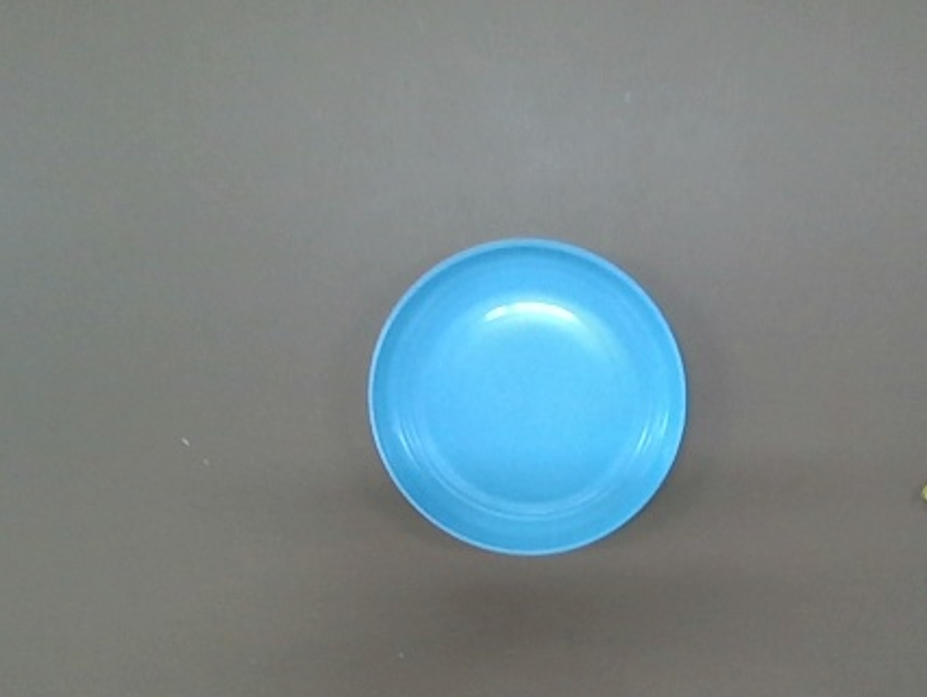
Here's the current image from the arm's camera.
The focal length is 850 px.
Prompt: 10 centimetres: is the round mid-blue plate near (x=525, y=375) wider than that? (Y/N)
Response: Y

